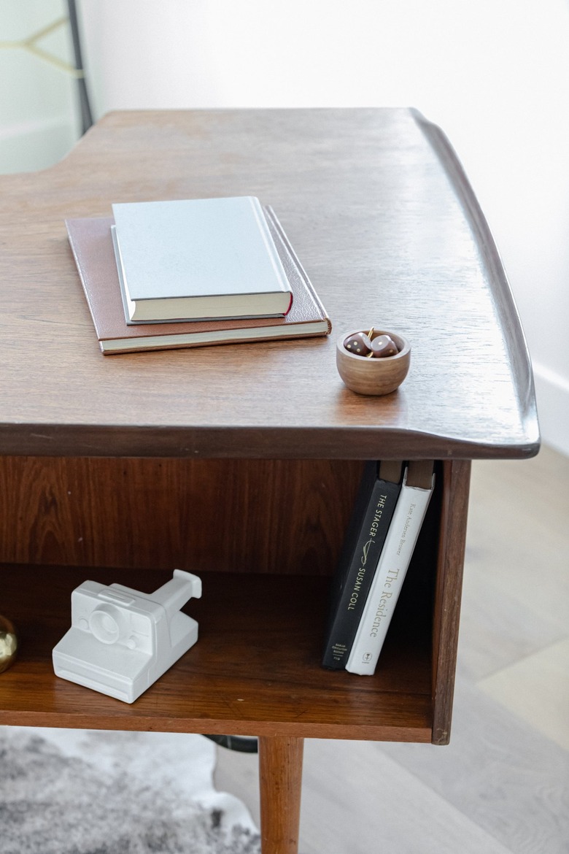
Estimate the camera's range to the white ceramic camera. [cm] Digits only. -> 145
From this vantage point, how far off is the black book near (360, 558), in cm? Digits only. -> 138
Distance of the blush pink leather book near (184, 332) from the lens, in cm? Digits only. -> 133
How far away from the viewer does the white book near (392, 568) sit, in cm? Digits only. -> 139
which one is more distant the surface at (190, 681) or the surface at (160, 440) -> surface at (190, 681)
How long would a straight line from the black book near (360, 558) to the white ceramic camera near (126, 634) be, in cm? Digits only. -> 26
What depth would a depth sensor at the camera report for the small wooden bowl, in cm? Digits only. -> 124
